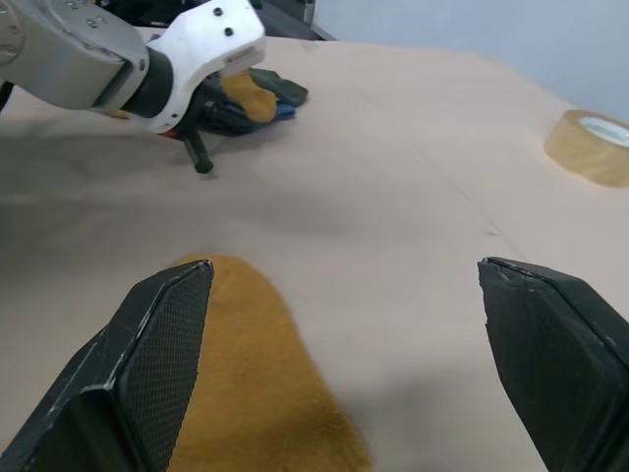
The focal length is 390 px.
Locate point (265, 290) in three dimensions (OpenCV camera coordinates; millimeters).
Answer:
(-27, 33, 237)

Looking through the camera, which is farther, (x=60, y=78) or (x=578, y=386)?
(x=60, y=78)

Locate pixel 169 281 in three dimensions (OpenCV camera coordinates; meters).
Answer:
(-0.029, 0.009, 0.079)

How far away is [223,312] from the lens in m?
0.221

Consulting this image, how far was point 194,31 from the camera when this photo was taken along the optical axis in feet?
0.884

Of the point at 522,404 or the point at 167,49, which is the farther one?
the point at 167,49

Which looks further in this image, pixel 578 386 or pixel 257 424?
pixel 257 424

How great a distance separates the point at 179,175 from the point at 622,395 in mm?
304

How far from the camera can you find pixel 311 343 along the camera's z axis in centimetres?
21.7

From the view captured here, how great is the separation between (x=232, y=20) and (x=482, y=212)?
10.33 inches

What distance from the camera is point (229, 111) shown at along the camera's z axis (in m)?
0.339

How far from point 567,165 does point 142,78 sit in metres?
0.465

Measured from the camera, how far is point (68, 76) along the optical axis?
0.223 metres

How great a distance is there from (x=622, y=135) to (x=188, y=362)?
574 millimetres

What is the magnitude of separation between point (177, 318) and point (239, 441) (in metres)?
0.120

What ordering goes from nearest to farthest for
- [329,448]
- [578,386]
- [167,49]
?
[578,386] → [329,448] → [167,49]

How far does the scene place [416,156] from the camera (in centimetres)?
40.9

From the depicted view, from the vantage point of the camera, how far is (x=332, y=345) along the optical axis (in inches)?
8.58

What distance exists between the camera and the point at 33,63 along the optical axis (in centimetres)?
21.1

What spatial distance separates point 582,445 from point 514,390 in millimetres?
19

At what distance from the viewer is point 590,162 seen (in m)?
0.441

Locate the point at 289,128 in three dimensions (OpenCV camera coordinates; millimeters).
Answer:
(-21, -112, 404)

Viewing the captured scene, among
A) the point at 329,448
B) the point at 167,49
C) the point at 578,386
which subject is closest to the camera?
the point at 578,386
